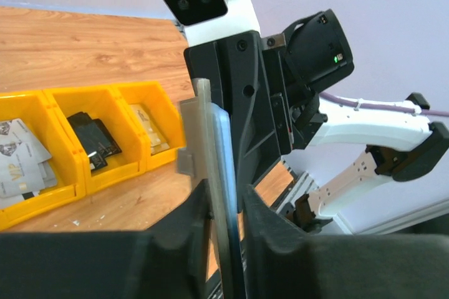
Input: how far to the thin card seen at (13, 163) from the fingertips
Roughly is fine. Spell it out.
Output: Forty-one centimetres
